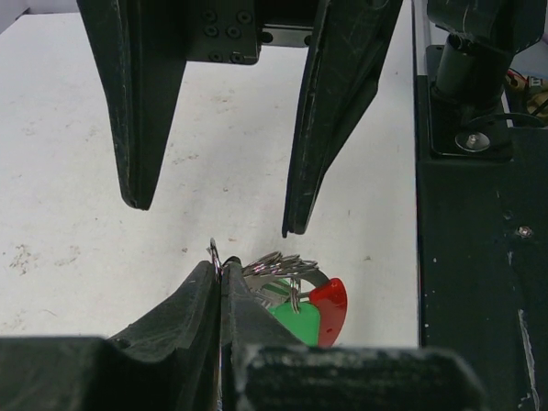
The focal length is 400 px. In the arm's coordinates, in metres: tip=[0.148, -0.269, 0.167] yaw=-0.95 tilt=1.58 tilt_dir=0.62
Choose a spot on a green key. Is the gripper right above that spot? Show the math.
Green key: at (302, 323)
Spot straight below the gripper: (257, 398)
Error right in the image: about 0.031 m
Error up in the image: about 0.000 m
Image right, in the arm's axes = (cos(yaw), sin(yaw)) = (cos(-0.95), sin(-0.95)) = (0.582, -0.813)
Image up, in the arm's axes = (-sin(yaw), cos(yaw)) = (0.813, 0.582)
Move = error right * image right + error up * image up = 0.031 * (0.582, -0.813) + 0.000 * (0.813, 0.582) = (0.018, -0.025) m
Target = tip + move = (0.148, -0.269) + (0.018, -0.025) = (0.166, -0.294) m
Length of the move = sqrt(0.018^2 + (-0.025)^2) = 0.031 m
Lined up (within 0.02 m)? 0.031 >= 0.02, so no
